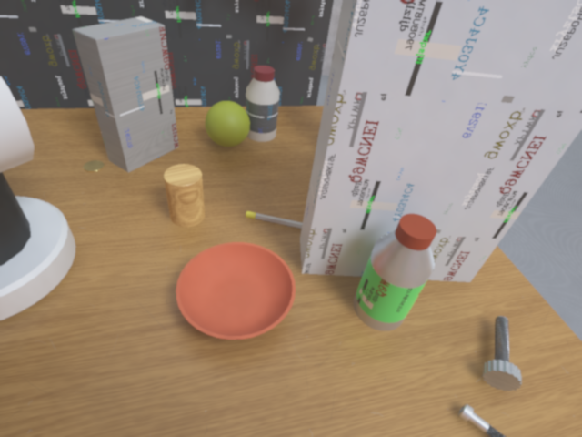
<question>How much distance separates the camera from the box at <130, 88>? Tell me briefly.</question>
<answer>I'd estimate 0.429 metres.</answer>
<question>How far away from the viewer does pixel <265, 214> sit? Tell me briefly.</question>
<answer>Roughly 0.453 metres from the viewpoint.</answer>
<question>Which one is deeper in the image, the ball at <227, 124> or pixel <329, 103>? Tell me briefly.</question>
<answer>I'd go with the ball at <227, 124>.</answer>
